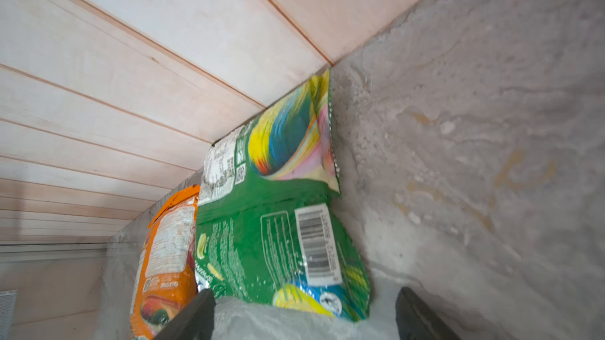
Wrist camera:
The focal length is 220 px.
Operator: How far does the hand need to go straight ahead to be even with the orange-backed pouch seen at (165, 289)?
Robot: 7 cm.
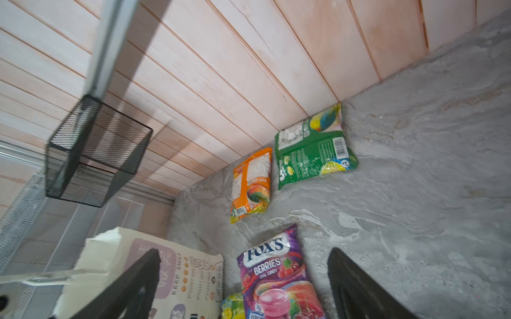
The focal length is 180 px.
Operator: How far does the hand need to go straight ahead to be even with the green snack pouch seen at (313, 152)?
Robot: 25 cm.
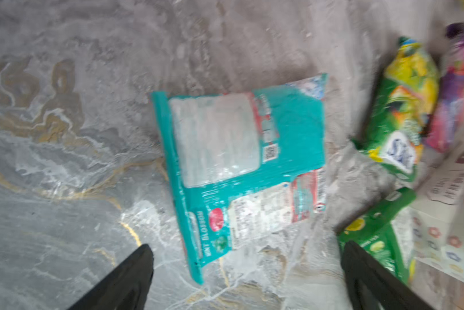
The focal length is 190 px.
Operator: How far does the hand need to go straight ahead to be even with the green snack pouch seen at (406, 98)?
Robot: 15 cm.
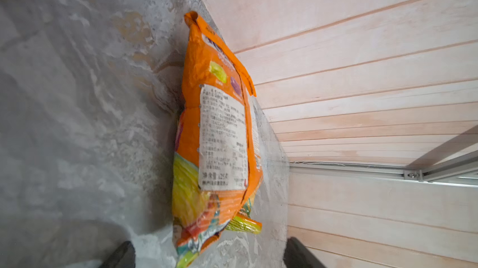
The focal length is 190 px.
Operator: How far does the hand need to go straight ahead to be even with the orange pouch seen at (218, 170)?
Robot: 3 cm.
